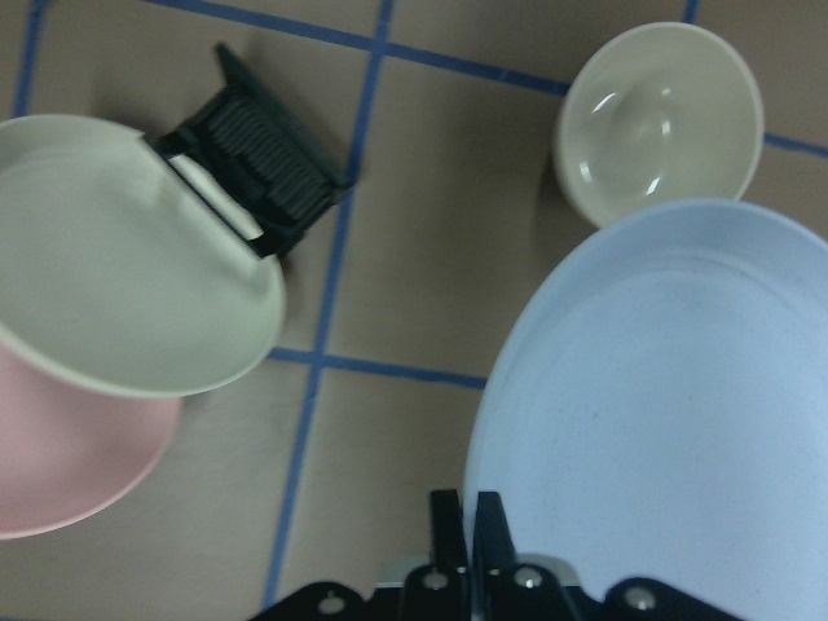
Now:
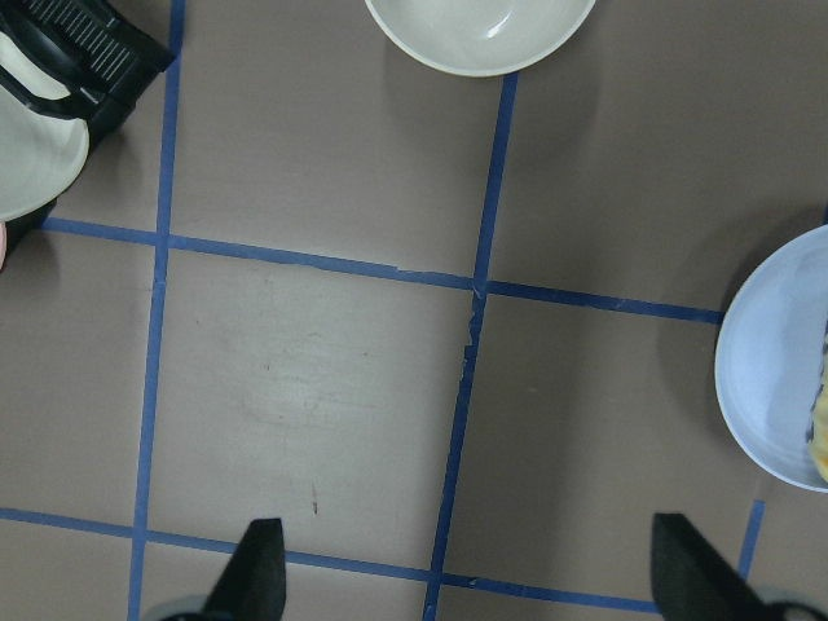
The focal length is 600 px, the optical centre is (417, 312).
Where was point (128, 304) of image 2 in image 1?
[279, 419]
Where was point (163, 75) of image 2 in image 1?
[337, 207]
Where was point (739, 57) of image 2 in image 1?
[807, 224]
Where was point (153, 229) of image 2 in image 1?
[310, 350]
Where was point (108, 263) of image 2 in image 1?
[262, 380]
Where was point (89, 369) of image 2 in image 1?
[233, 481]
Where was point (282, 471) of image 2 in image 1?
hidden
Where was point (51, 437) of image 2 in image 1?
[185, 548]
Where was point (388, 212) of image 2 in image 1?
hidden
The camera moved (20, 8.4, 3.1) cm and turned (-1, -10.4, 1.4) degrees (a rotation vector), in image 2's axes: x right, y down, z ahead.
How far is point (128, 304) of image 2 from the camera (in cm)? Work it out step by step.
Same point in image 1: (279, 419)
Lens distortion: small
Without the rotation = (279, 419) rotated by (1, 10.4, -1.4) degrees = (393, 408)
Shift in x = 393 - 128 = 265 px
Pixels from centre = 393 - 417 = -24 px
Depth = (focal length * move right - pixels from centre * move ahead) / shift = (600 * 20 - (-24) * 3.1) / 265 = (12000 - (-74.4)) / 265 = 12074.4 / 265 = 45.6 cm
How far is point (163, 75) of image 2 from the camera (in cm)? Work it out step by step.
Same point in image 1: (337, 207)
Lens distortion: small
Without the rotation = (337, 207) rotated by (1, 10.4, -1.4) degrees = (444, 198)
Shift in x = 444 - 163 = 281 px
Pixels from centre = 444 - 417 = 27 px
Depth = (focal length * move right - pixels from centre * move ahead) / shift = (600 * 20 - 27 * 3.1) / 281 = (12000 - 83.7) / 281 = 11916.3 / 281 = 42.4 cm
